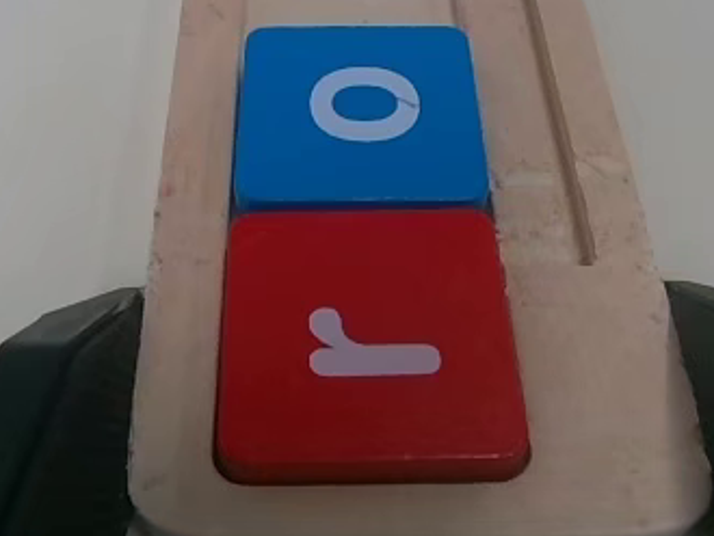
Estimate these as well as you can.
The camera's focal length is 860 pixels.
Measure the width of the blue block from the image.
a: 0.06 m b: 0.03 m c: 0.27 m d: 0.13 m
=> b
